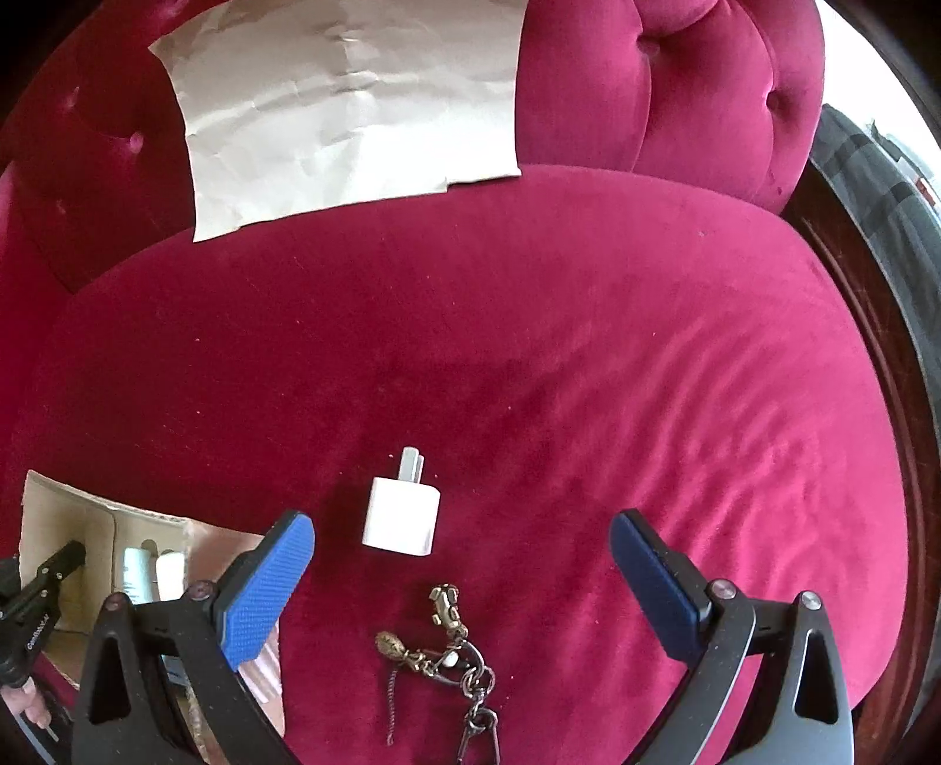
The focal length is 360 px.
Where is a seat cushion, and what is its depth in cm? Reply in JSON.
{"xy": [530, 353], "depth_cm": 19.0}
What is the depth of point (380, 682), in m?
0.13
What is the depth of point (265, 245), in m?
0.23
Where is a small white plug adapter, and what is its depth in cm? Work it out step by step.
Position in the image: (401, 522)
Edge pixels: (369, 494), (438, 506)
Size in pixels = √((438 - 369)² + (506 - 494)²) = 70 px
True size ≈ 2.9 cm
Depth = focal length · true size / size in pixels = 360 · 2.9 / 70 = 14.9 cm
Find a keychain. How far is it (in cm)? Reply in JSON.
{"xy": [447, 654], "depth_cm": 13.3}
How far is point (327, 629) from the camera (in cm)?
14.0
